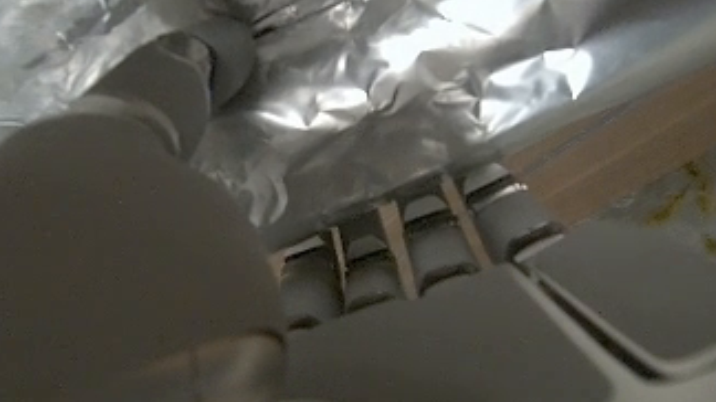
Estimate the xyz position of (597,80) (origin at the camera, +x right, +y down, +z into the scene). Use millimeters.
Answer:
(61, -29, 134)

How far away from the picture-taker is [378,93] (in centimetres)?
12.4

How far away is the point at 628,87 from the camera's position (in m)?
0.139

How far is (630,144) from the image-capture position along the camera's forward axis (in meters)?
0.396

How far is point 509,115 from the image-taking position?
0.129 meters

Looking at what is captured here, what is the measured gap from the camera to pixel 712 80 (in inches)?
12.99

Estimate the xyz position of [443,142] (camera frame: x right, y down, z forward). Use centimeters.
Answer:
(2.1, -1.4, 12.8)

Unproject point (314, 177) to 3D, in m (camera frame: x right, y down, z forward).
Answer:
(-0.012, -0.006, 0.126)

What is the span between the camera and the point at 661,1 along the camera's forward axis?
5.29 inches

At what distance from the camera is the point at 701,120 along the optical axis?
40.1 centimetres

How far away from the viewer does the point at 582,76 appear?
132mm

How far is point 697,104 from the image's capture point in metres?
0.363
